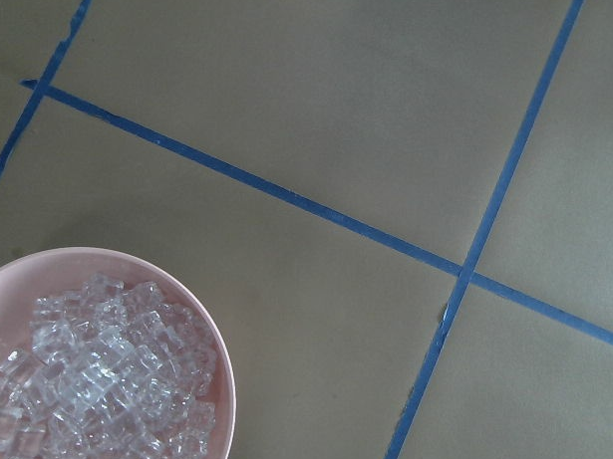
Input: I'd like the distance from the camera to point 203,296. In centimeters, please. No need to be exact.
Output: 39
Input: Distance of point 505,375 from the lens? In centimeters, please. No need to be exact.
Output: 39
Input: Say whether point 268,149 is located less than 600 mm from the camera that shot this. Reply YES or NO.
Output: YES
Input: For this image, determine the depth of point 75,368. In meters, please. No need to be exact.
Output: 0.34
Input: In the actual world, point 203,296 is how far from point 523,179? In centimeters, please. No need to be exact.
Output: 30
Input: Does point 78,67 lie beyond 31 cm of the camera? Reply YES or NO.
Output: YES
